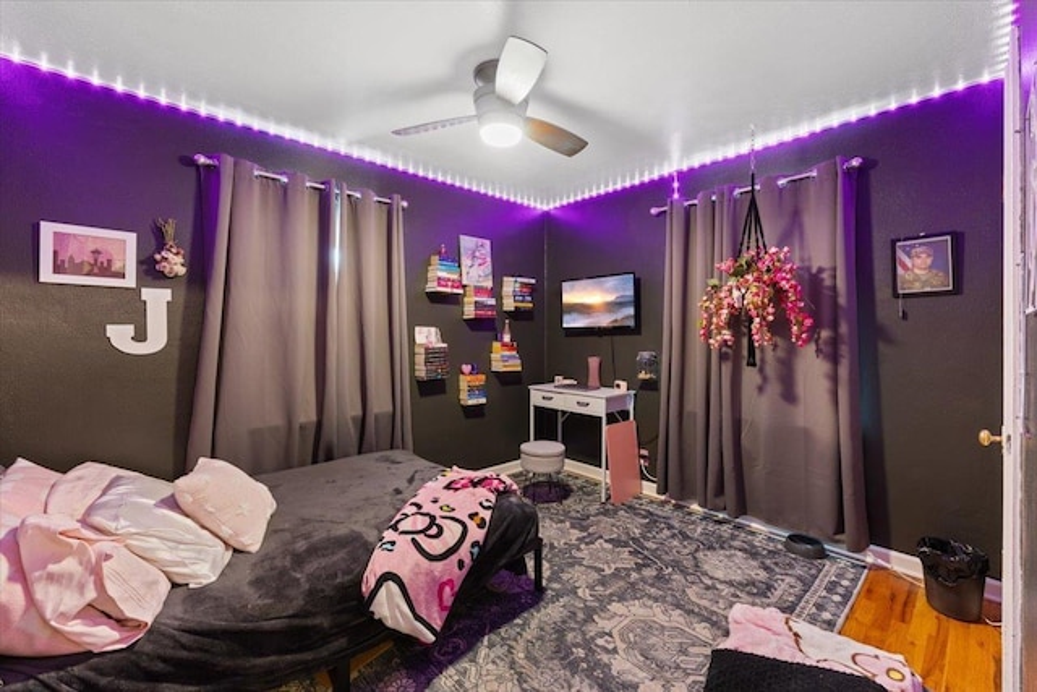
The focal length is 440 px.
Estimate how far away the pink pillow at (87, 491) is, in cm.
163.0
